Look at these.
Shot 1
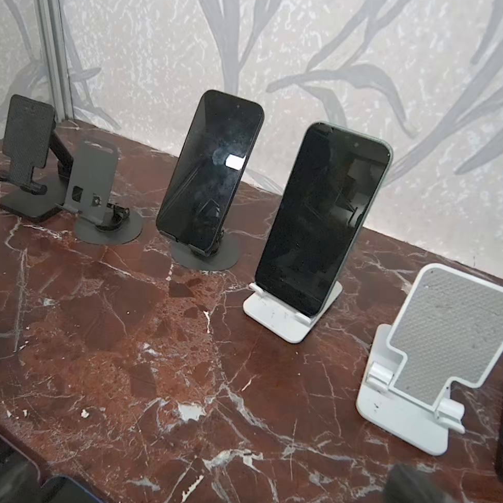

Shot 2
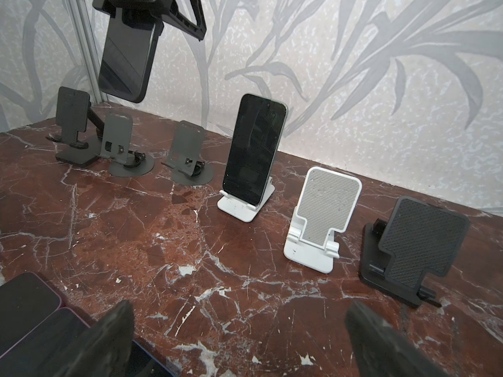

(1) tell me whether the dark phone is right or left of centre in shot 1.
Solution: right
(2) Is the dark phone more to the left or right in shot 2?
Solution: left
